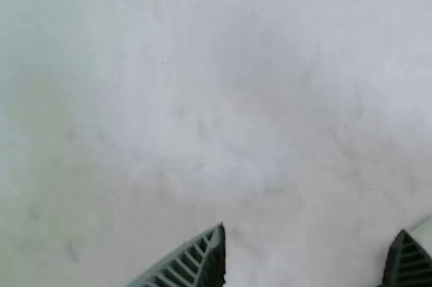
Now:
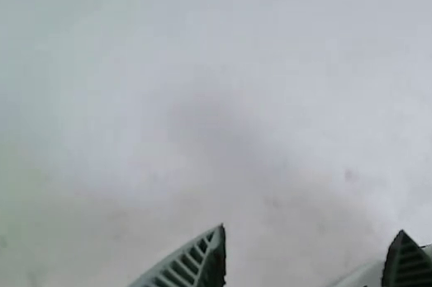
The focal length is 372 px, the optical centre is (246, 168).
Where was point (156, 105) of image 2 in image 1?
[193, 30]
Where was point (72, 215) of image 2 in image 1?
[104, 173]
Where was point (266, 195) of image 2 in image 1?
[340, 142]
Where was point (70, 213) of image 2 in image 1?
[102, 170]
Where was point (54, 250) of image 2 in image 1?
[88, 215]
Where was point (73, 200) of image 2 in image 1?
[104, 155]
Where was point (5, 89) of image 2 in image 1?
[12, 22]
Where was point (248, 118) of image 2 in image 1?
[312, 41]
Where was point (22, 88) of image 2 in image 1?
[32, 20]
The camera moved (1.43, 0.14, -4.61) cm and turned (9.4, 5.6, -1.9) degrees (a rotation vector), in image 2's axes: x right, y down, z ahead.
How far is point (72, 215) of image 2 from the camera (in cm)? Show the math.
Same point in image 1: (104, 173)
Lens distortion: small
Without the rotation = (104, 173) rotated by (-9.4, -5.6, 1.9) degrees = (57, 231)
Disparity in y = 231 - 215 = 16 px
Pixels from centre = 231 - 168 = 63 px
Depth = (focal length * move down - pixels from centre * move ahead) / disparity = (372 * 0.14 - 63 * (-4.61)) / 16 = (52.08 - (-290.43)) / 16 = 342.51 / 16 = 21.4 cm
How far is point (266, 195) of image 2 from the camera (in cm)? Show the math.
Same point in image 1: (340, 142)
Lens distortion: small
Without the rotation = (340, 142) rotated by (-9.4, -5.6, 1.9) degrees = (302, 206)
Disparity in x = 302 - 266 = 36 px
Pixels from centre = 302 - 246 = 56 px
Depth = (focal length * move right - pixels from centre * move ahead) / disparity = (372 * 1.43 - 56 * (-4.61)) / 36 = (531.96 - (-258.16)) / 36 = 790.12 / 36 = 21.9 cm
